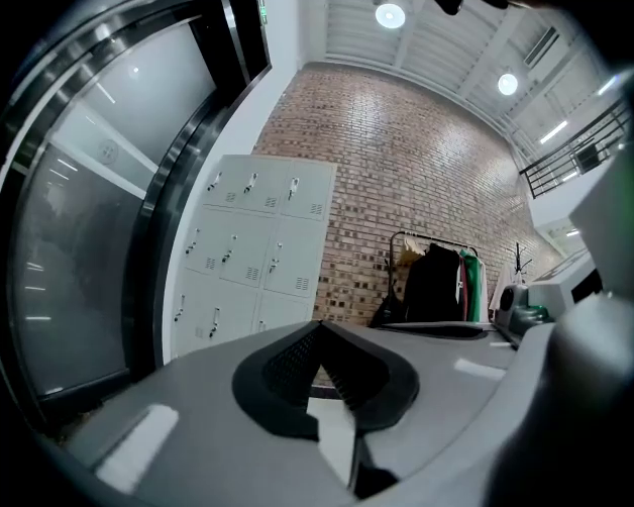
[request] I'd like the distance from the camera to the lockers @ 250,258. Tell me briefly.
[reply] Somewhere near 83 centimeters.
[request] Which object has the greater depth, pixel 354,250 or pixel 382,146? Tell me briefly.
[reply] Looks like pixel 382,146.
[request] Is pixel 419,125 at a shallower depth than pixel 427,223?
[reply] no
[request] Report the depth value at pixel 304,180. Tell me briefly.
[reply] Its depth is about 92 centimeters.
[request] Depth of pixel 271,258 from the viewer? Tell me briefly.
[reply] I'd say 84 centimeters.
